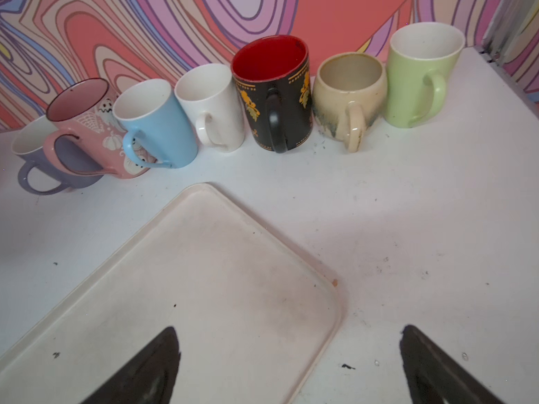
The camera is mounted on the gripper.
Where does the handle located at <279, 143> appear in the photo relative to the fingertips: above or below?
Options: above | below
above
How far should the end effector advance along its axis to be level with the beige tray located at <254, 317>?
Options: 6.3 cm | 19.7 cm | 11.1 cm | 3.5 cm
11.1 cm
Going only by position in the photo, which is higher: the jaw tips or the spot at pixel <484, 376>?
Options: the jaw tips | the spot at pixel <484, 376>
the jaw tips
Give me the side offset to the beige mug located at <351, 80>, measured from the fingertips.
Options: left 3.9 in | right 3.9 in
right 3.9 in
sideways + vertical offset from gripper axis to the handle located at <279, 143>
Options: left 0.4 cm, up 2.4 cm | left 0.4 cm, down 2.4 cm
left 0.4 cm, up 2.4 cm
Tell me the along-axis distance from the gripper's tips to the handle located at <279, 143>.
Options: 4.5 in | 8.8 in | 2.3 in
8.8 in
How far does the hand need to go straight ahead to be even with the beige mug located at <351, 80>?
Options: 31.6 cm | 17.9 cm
31.6 cm
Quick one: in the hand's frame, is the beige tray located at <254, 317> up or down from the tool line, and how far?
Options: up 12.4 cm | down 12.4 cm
down 12.4 cm
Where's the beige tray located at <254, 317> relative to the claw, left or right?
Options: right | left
left
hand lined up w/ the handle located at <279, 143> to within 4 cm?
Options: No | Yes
Yes
